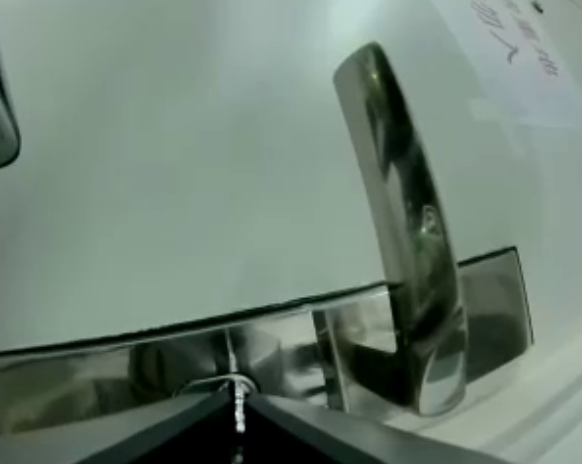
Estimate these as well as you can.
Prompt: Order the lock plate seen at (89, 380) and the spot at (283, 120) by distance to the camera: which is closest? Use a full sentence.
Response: Of the lock plate seen at (89, 380) and the spot at (283, 120), nearest the camera position is the lock plate seen at (89, 380).

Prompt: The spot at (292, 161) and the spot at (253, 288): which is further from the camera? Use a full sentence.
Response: Of the spot at (292, 161) and the spot at (253, 288), the camera is farther from the spot at (292, 161).

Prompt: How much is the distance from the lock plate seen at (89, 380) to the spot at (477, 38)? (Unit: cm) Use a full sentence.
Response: The distance of the lock plate seen at (89, 380) from the spot at (477, 38) is about 40.3 centimetres.

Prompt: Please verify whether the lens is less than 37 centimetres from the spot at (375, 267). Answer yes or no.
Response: Yes.

